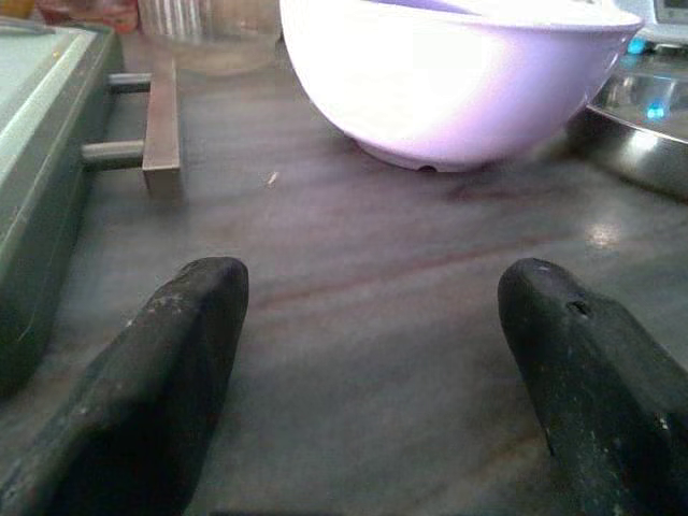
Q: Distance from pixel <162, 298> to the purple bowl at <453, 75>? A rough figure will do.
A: Roughly 11 centimetres.
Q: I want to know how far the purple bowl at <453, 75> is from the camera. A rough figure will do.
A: Roughly 13 centimetres.
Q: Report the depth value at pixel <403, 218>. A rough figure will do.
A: Roughly 15 centimetres.
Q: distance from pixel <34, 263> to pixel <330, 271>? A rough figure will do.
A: Roughly 7 centimetres.
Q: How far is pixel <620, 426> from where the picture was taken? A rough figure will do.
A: Roughly 6 centimetres.
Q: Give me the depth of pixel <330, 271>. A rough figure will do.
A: Roughly 12 centimetres.
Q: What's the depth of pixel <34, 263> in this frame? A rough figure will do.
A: Roughly 9 centimetres.
